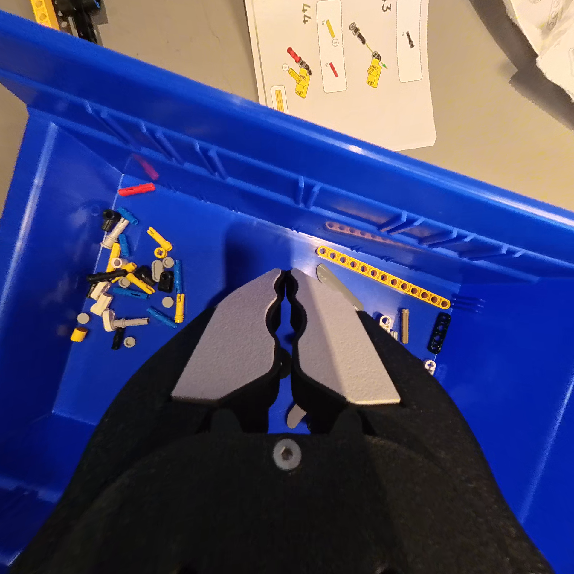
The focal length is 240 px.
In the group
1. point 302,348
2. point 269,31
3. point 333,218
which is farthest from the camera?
point 269,31

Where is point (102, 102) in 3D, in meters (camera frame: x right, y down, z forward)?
(-0.074, -0.074, 0.096)

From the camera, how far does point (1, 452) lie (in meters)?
0.15

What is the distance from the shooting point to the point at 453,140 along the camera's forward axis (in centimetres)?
18.1

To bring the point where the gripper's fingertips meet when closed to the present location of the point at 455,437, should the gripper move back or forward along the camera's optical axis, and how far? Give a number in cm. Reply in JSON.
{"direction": "back", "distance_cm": 8.7}

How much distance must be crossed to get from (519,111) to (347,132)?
0.431ft

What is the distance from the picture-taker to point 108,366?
7.03 inches

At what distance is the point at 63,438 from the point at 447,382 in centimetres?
26.9

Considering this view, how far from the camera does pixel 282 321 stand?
180 millimetres

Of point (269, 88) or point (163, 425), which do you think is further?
point (269, 88)

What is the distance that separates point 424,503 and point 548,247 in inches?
4.35

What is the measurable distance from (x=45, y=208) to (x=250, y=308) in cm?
13.7

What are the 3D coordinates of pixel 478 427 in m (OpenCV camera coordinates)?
(0.110, 0.081, 0.139)

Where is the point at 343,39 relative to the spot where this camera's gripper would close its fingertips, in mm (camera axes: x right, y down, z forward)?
(41, -167, 26)

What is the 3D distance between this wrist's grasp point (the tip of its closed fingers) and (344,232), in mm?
44

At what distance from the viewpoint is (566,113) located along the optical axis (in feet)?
0.60

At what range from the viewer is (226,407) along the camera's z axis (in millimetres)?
63

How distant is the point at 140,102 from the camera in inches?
3.44

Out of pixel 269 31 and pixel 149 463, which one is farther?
pixel 269 31

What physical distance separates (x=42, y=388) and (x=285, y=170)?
21.4 centimetres

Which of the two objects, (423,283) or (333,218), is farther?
(423,283)

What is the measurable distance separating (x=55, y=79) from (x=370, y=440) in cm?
15.9

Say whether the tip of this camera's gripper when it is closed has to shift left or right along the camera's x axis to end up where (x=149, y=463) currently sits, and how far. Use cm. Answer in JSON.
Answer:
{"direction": "left", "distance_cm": 2.7}

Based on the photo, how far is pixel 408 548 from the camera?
39 mm

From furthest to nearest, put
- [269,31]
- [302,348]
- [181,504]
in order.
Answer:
[269,31], [302,348], [181,504]

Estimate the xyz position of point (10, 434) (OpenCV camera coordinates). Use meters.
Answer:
(-0.175, 0.093, 0.152)

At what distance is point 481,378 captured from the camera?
0.473 ft
